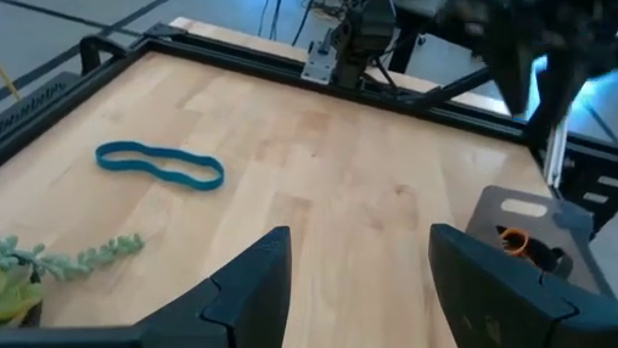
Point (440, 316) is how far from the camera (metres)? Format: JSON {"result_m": 0.404}
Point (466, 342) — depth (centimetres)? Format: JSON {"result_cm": 8.5}
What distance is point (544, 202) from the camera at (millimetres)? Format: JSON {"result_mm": 462}
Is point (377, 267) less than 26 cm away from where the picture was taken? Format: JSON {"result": false}
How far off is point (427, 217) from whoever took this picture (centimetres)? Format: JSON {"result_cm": 51.7}
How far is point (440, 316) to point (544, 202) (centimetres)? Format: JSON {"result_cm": 19.4}
